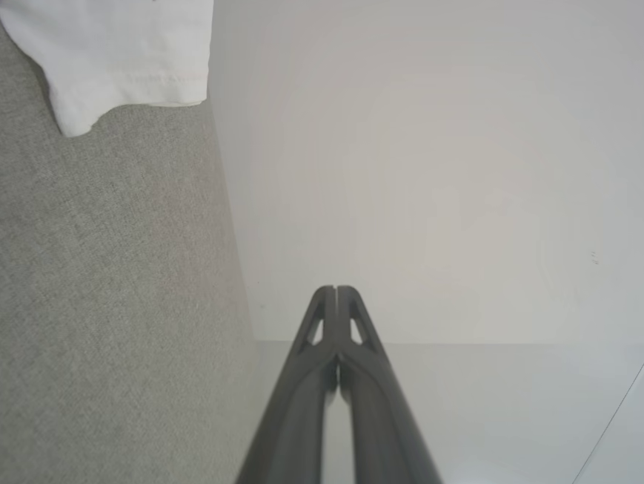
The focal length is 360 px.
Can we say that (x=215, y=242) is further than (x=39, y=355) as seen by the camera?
Yes

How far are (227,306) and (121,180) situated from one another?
0.21 meters

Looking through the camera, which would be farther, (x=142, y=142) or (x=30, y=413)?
(x=142, y=142)

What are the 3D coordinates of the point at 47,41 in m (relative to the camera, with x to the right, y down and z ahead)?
(-0.111, -0.081, 0.147)

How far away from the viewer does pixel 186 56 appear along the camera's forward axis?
19.1cm

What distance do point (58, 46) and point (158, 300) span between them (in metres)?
0.15

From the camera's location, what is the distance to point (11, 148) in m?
0.14

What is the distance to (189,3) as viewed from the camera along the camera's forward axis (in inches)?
6.94

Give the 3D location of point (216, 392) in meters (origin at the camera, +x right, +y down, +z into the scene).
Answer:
(-0.099, 0.141, 0.349)

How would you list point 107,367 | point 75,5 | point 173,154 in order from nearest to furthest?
point 75,5, point 107,367, point 173,154

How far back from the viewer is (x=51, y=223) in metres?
0.16

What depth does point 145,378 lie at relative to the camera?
0.23m

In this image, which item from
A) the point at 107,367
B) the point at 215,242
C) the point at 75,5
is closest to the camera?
the point at 75,5

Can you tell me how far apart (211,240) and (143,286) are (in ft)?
0.38

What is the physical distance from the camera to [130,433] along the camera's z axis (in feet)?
0.72

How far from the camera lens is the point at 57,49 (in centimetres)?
15.1

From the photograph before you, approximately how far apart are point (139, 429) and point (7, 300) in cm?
12.6

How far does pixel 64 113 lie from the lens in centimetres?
16.1

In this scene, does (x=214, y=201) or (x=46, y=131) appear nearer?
(x=46, y=131)

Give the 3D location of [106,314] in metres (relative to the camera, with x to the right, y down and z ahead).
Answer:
(-0.114, 0.038, 0.198)

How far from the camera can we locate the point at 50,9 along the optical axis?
139 millimetres

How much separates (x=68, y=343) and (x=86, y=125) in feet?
0.33

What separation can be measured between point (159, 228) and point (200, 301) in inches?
3.53
